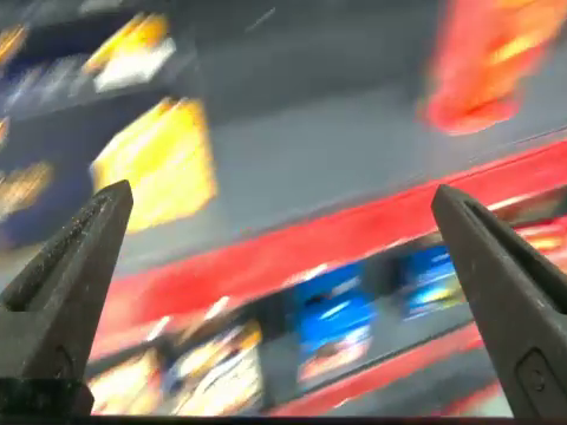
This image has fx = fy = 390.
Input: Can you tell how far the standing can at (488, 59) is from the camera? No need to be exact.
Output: Approx. 29 cm
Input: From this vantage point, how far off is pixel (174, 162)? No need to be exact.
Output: Approx. 23 cm
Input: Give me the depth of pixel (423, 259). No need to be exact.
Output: Approx. 62 cm
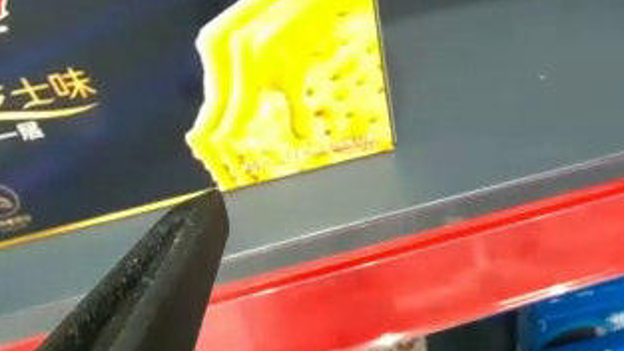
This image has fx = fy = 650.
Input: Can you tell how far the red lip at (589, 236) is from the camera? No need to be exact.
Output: Approx. 24 cm
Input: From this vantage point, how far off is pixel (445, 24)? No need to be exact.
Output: Approx. 31 cm
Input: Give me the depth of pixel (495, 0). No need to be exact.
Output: Approx. 32 cm
